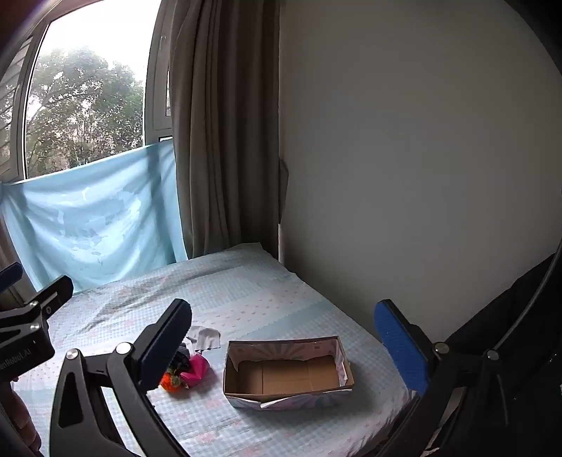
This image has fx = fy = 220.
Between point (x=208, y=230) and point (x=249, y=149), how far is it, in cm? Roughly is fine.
48 cm

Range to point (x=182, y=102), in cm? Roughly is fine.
76 cm

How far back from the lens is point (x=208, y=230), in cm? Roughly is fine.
108 cm

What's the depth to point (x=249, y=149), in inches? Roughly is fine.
42 in

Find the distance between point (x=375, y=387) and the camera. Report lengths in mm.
482 mm

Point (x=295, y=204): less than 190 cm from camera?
yep

